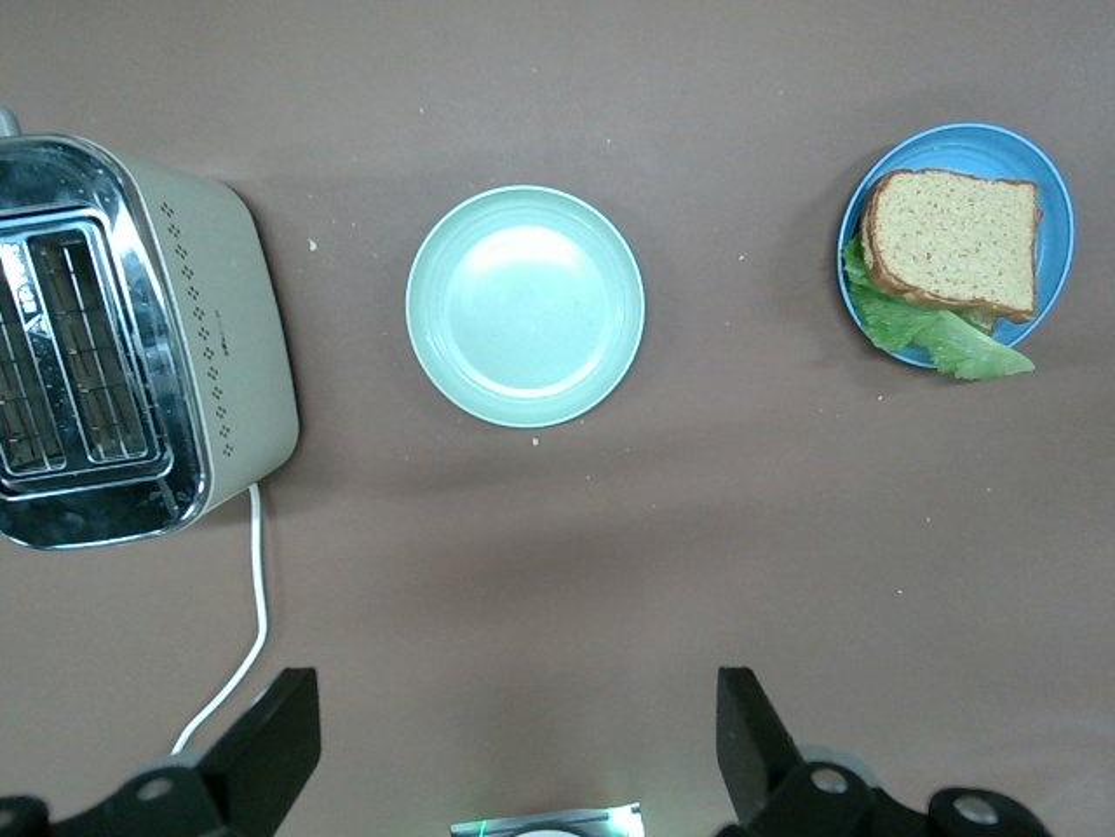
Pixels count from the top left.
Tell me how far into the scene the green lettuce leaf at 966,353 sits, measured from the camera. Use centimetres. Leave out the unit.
54.1
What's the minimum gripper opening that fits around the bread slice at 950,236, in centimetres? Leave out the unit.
14.0
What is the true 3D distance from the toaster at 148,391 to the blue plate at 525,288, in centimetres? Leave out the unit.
29.3
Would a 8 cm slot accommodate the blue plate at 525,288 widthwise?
No
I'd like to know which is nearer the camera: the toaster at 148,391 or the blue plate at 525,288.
toaster
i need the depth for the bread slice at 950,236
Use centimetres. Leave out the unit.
53.0
